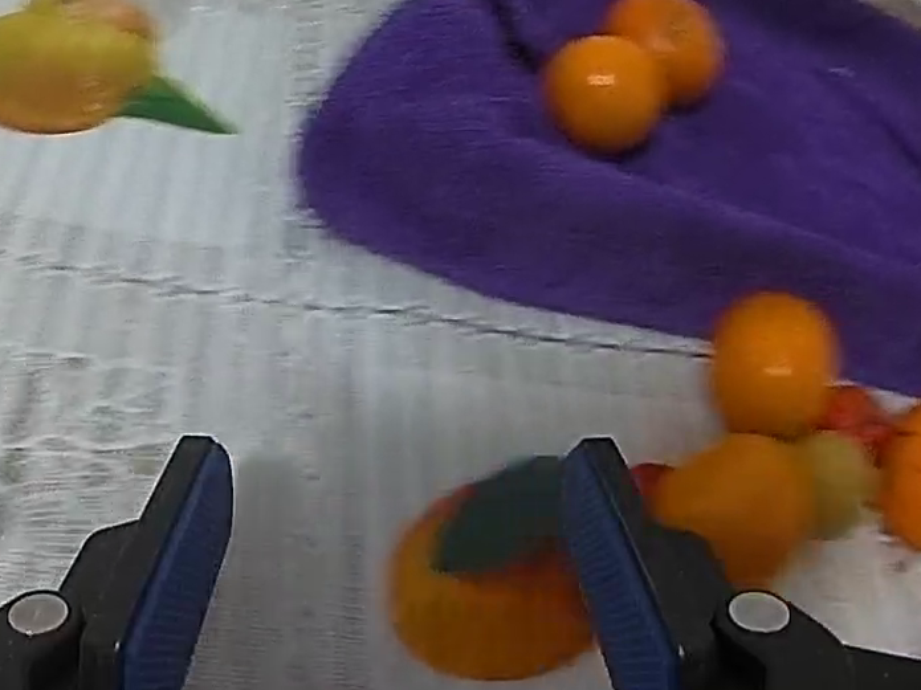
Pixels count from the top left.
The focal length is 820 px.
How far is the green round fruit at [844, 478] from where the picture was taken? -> 6.1 in
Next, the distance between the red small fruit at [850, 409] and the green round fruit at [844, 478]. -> 0.9 in
